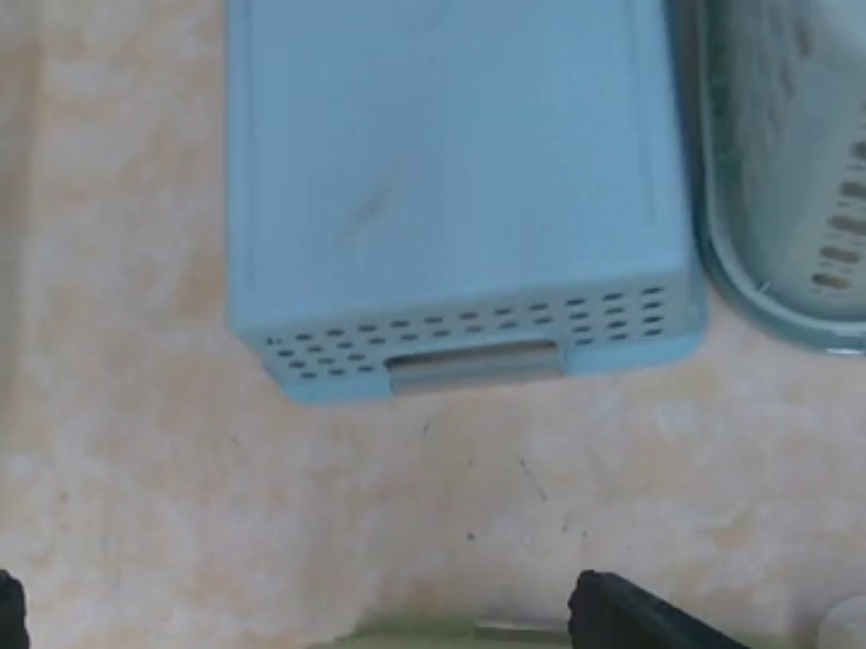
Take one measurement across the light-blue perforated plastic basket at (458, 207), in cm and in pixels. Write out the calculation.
Real span ≈ 19.1 cm
Edges: (230, 139), (680, 135)
Span in the image = √((680 − 230)² + (139 − 135)²) = 450 px
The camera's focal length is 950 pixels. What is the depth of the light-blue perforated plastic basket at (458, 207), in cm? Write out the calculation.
Depth = focal length × real span / span in the image = 950 × 19.1 / 450 = 40.3 cm
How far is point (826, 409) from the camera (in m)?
0.40
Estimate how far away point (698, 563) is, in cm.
40.6
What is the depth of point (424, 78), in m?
0.40
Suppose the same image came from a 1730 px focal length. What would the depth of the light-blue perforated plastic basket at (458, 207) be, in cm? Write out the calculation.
Depth = focal length × real span / span in the image = 1730 × 19.1 / 450 = 73.4 cm
